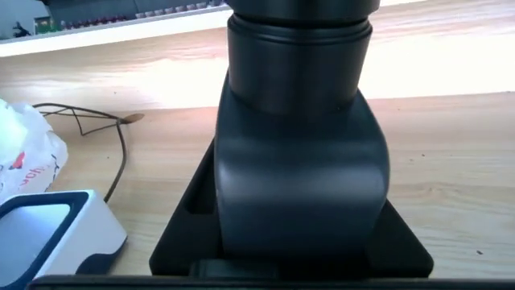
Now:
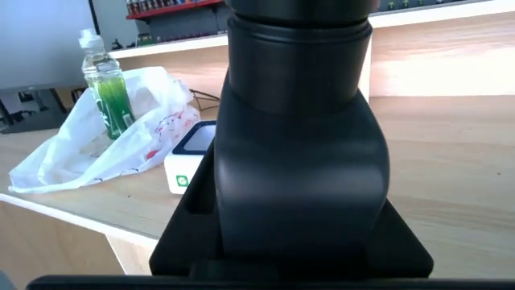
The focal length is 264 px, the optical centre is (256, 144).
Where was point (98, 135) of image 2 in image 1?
out of view
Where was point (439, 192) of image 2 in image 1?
out of view
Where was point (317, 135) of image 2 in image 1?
on the gripper
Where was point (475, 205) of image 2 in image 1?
out of view
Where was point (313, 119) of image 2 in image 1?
on the gripper
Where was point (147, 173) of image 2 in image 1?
out of view
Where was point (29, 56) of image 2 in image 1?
out of view
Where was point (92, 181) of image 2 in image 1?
out of view
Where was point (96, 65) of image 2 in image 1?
out of view
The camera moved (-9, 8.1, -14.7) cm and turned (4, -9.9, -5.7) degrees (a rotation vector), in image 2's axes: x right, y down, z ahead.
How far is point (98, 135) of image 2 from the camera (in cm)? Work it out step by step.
Match in image 1: out of view, so can't triangulate
Depth ≈ 57.4 cm
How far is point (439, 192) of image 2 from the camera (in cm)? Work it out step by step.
Match in image 1: out of view, so can't triangulate
Depth ≈ 30.0 cm
